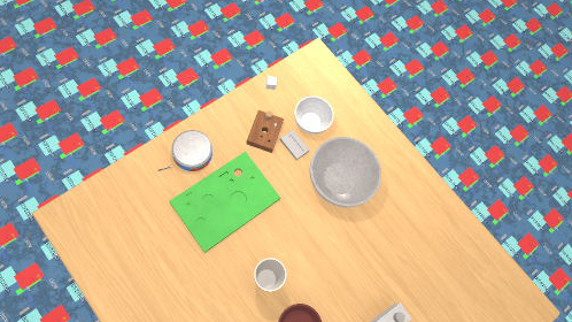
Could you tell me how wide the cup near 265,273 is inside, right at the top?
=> Approx. 5.6 centimeters
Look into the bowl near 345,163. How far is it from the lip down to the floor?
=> Approx. 5.7 centimeters
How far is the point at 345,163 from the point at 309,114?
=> Approx. 14.3 centimeters
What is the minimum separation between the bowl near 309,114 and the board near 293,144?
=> Approx. 1.5 centimeters
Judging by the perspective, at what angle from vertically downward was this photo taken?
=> Approx. 21°
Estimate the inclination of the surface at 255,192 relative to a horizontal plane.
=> Approx. 0°
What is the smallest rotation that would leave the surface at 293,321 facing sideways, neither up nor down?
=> Approx. 90°
